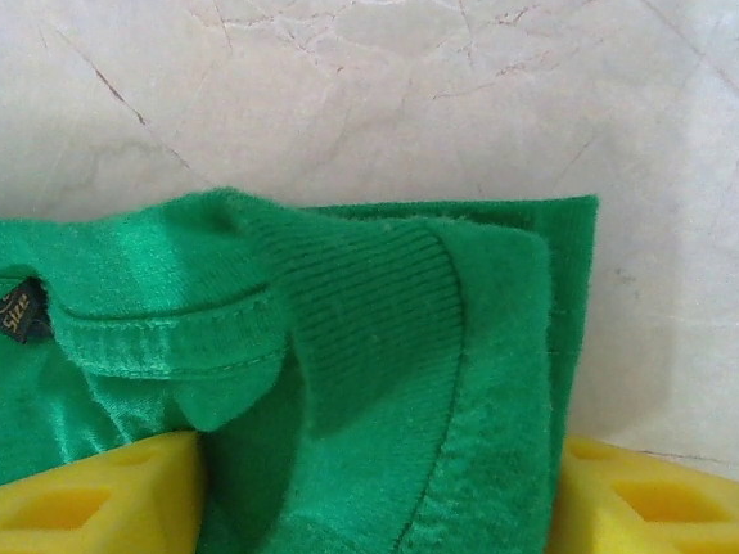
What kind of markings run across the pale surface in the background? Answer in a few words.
Thin, marble-like veins
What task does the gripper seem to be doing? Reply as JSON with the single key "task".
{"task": "handling a piece of clothing"}
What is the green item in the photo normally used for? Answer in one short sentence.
It is a garment, normally worn on the body as clothing.
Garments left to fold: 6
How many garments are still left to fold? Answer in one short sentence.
There are 6 garments left to fold.
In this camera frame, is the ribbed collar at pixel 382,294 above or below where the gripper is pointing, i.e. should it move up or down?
up
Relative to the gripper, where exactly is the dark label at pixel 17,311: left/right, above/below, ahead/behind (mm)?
left: 72 mm, up: 17 mm and forward: 22 mm
